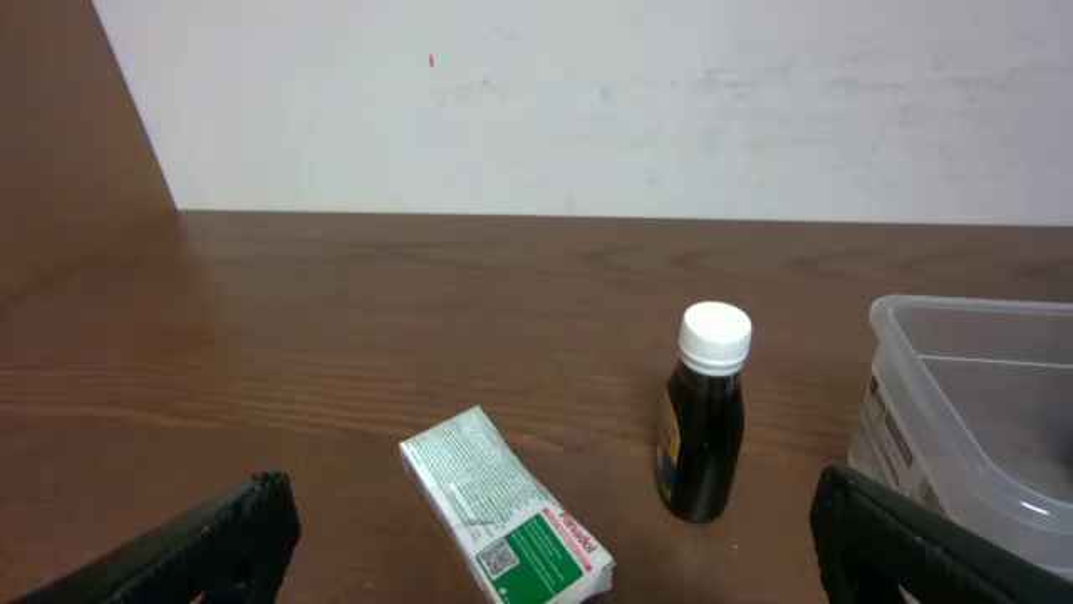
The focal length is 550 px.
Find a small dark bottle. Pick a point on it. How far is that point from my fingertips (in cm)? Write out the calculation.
Where the fingertips would meet: pixel (535, 496), depth ≈ 9.5 cm
Small dark bottle: pixel (701, 411), depth ≈ 24.2 cm
Forward = object depth - fingertip depth = 24.2 - 9.5 = 14.7 cm
Right of the fingertips ≈ 7.2 cm
Down from the fingertips ≈ 1.5 cm
Total distance = sqrt(forward^2 + right^2 + down^2) = sqrt(14.7^2 + 7.2^2 + 1.5^2) = 16.4 cm
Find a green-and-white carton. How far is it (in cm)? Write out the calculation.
Location: (539, 561)
Edges: (458, 545), (546, 490)
Size in pixels = sqrt((546 - 458)^2 + (545 - 490)^2) = 104 px
True size ≈ 4.6 cm
Depth = focal length * true size / size in pixels = 550 * 4.6 / 104 = 24.3 cm
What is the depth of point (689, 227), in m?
0.58
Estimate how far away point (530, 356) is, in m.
0.40
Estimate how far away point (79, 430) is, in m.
0.35
